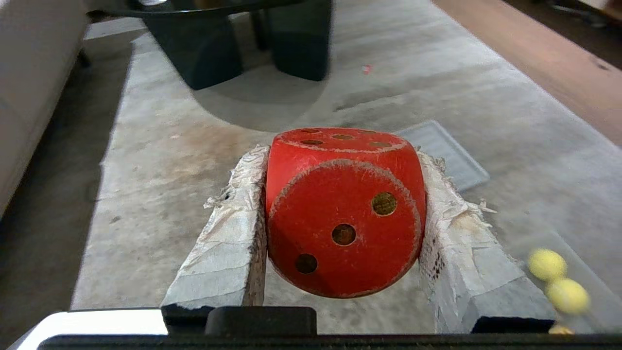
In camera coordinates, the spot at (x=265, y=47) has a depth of 1.432 m.
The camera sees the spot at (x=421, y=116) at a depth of 1.051 m.
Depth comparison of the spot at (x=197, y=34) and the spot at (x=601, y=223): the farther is the spot at (x=197, y=34).
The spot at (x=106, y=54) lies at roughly 1.569 m from the camera.
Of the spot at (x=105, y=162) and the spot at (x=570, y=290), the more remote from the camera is the spot at (x=105, y=162).
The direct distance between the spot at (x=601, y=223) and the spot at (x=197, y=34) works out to 1.330 m.
